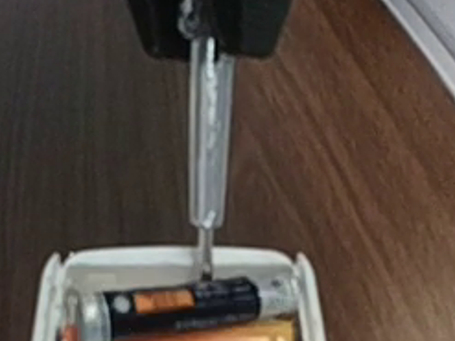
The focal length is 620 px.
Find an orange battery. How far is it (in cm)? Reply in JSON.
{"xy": [271, 340], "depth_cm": 11.2}
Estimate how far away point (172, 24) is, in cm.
10.7
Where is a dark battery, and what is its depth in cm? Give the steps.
Location: (104, 317)
Endpoints: (69, 320), (297, 302)
Size in the image = sqrt((297 - 69)**2 + (320 - 302)**2) = 229 px
Physical size ~ 4.3 cm
Distance = focal length * physical size / size in the image = 620 * 4.3 / 229 = 11.6 cm
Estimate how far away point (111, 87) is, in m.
0.28
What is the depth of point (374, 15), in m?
0.27
